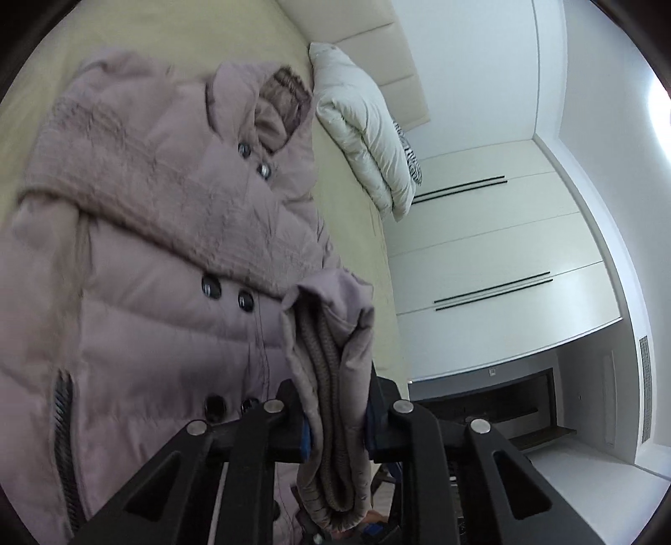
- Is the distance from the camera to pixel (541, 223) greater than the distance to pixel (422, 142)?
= no
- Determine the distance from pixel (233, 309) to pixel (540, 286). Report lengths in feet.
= 6.7
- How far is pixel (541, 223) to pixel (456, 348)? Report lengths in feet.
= 4.2
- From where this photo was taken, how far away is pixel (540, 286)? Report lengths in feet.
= 4.8
